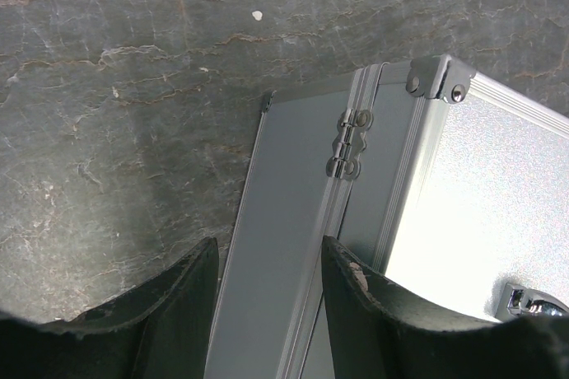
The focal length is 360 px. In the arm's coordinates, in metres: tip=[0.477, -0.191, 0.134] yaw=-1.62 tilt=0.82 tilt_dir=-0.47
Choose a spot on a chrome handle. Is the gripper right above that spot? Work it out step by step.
Chrome handle: at (525, 301)
Going straight down, the gripper lands at: (204, 202)
Offset right in the image ≈ 0.100 m
Offset up in the image ≈ -0.026 m
Image right, in the arm's axes = (cos(yaw), sin(yaw)) = (cos(-1.62), sin(-1.62)) = (-0.049, -0.999)
Image up, in the arm's axes = (-sin(yaw), cos(yaw)) = (0.999, -0.049)
Move = offset right · image right + offset up · image up = 0.100 · (-0.049, -0.999) + (-0.026) · (0.999, -0.049) = (-0.031, -0.099) m
Target = tip + move = (0.477, -0.191) + (-0.031, -0.099) = (0.446, -0.290) m
Distance to move = √((-0.031)² + (-0.099)²) = 0.104 m
Lined up (within 0.02 m)? 0.104 ≥ 0.02, so no
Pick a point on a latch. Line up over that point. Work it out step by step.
Latch: at (356, 119)
Going straight down, the gripper lands at: (204, 202)
Offset right in the image ≈ 0.040 m
Offset up in the image ≈ 0.052 m
Image right, in the arm's axes = (cos(yaw), sin(yaw)) = (cos(-1.62), sin(-1.62)) = (-0.049, -0.999)
Image up, in the arm's axes = (-sin(yaw), cos(yaw)) = (0.999, -0.049)
Move = offset right · image right + offset up · image up = 0.040 · (-0.049, -0.999) + 0.052 · (0.999, -0.049) = (0.050, -0.043) m
Target = tip + move = (0.477, -0.191) + (0.050, -0.043) = (0.527, -0.234) m
Distance to move = √(0.050² + (-0.043)²) = 0.066 m
Already lined up (within 0.02 m)? 0.066 ≥ 0.02, so no
